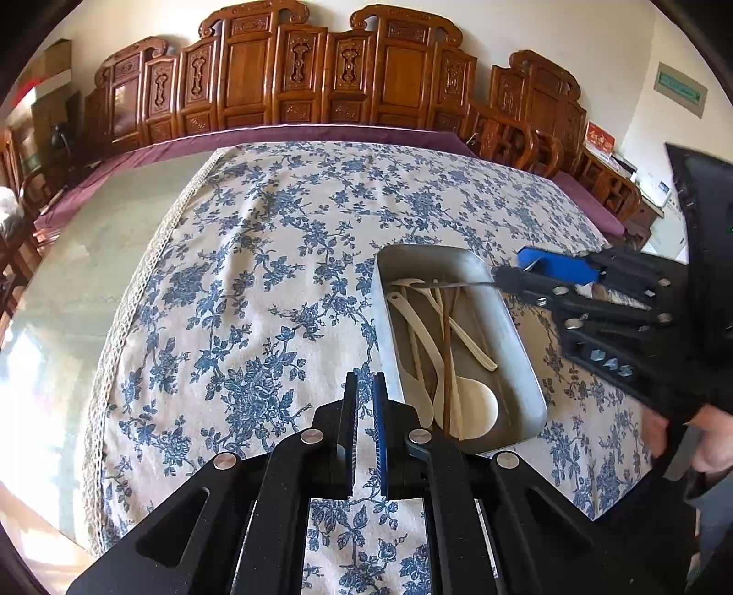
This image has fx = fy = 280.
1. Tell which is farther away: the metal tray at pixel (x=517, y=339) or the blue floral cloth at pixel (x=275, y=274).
The blue floral cloth is further.
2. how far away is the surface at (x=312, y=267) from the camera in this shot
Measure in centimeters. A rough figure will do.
Approximately 32 cm.
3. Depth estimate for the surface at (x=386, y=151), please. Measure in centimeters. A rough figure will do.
58 cm, roughly.
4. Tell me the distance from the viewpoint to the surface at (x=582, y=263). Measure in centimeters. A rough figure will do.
14 cm, roughly.
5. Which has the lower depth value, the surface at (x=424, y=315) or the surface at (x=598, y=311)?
That would be the surface at (x=598, y=311).
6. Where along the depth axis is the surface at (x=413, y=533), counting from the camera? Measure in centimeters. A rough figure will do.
That's 17 cm.
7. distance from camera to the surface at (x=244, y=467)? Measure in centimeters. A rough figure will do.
7 cm, roughly.
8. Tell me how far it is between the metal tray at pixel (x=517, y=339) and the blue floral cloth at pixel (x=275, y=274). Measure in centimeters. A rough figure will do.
They're about 26 cm apart.
